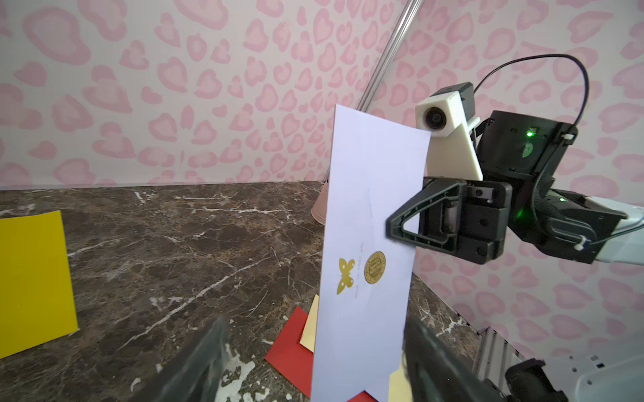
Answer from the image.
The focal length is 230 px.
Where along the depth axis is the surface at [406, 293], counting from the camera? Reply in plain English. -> Around 20.6 cm.
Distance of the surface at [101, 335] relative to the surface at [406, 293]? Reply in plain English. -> approx 37.3 cm
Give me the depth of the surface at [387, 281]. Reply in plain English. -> Around 18.7 cm.
